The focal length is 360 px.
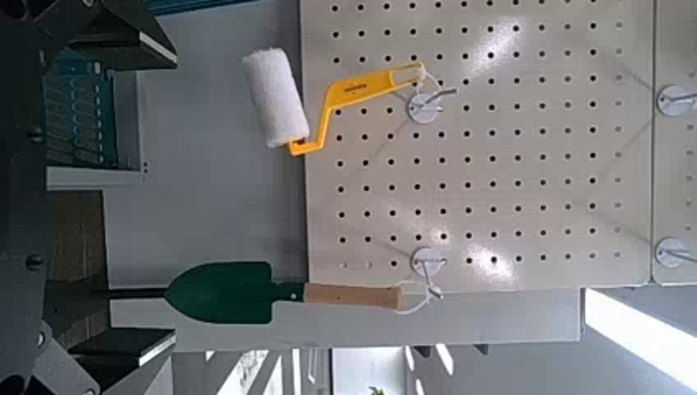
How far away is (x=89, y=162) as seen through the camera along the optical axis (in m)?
0.25

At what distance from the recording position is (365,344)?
1.457 ft

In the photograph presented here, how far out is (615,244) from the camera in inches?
16.05

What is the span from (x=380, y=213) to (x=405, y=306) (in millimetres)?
122

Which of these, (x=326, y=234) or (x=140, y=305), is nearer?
(x=326, y=234)

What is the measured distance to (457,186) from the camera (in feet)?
1.32

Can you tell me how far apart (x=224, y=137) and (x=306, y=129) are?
0.16m

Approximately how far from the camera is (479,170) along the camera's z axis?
15.87 inches

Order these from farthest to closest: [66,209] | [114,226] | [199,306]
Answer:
[114,226] > [66,209] > [199,306]

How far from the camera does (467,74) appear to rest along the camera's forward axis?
0.40 m

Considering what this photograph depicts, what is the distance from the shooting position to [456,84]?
1.307 feet

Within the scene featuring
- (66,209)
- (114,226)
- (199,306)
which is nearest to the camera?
(199,306)

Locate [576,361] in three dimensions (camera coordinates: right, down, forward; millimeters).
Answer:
(649, 464, 1011)

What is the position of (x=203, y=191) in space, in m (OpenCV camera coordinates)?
(-0.181, -0.010, 0.437)

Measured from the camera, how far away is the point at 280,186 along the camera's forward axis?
0.44 m

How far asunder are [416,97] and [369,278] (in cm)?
21.2

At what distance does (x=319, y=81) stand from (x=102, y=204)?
0.31m

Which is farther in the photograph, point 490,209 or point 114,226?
point 114,226

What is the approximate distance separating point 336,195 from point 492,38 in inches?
9.76

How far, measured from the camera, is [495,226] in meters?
0.41

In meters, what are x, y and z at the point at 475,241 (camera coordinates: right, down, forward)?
(0.144, 0.047, 0.407)

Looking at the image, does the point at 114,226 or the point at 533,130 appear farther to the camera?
the point at 114,226

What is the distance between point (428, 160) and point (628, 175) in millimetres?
231
